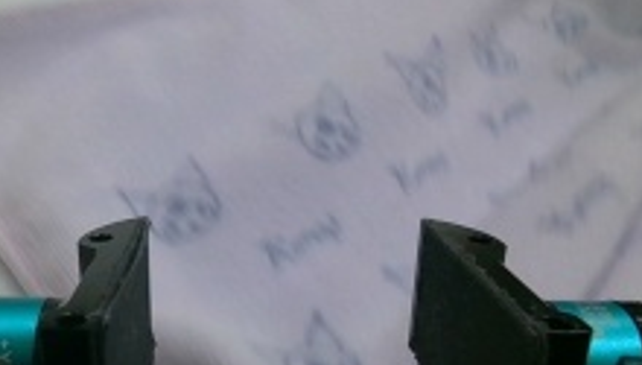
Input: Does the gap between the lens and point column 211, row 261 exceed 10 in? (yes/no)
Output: no
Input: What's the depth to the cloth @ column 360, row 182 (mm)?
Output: 207 mm
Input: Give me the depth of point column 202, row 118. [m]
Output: 0.210 m
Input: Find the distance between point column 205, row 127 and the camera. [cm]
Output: 20.7 cm
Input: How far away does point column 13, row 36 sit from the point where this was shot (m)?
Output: 0.208 m
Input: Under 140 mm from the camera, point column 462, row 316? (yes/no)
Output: yes
